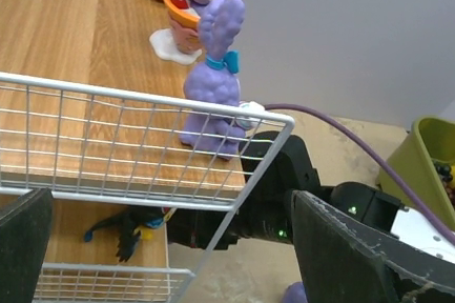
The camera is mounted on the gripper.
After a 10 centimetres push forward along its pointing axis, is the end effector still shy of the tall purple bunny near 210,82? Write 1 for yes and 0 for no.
0
